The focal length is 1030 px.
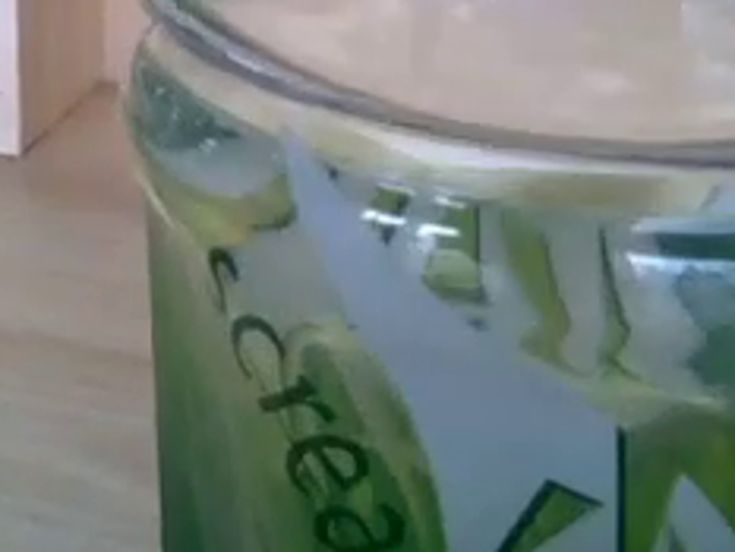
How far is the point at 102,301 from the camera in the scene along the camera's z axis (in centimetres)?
32.5

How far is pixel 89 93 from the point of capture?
18.45 inches

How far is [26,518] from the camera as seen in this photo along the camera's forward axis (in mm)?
241

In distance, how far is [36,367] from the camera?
11.48 inches

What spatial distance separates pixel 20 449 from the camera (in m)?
0.26

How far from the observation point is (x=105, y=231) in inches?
14.31

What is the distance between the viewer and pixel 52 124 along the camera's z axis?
17.10 inches

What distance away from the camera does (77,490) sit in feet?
0.83

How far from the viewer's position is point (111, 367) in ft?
0.97
